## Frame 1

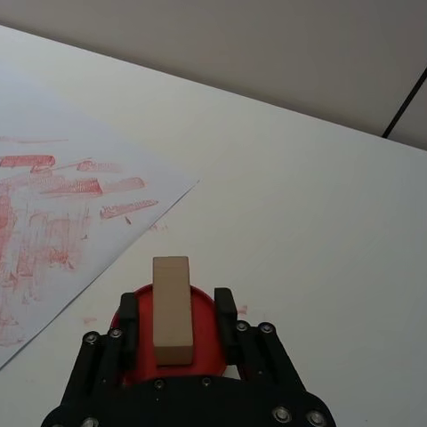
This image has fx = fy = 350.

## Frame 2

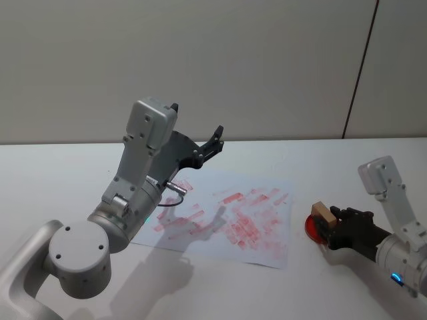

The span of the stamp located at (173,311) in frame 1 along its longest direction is 4.8 centimeters.
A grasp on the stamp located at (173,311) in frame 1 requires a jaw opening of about 1.7 centimeters.
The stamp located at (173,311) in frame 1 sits 15.3 centimeters from the camera.
